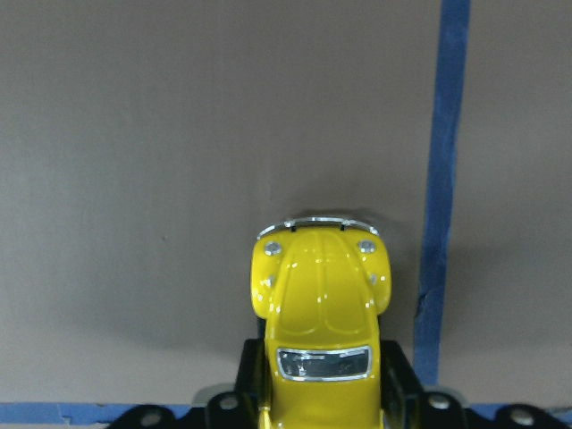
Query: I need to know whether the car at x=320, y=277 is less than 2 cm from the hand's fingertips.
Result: No
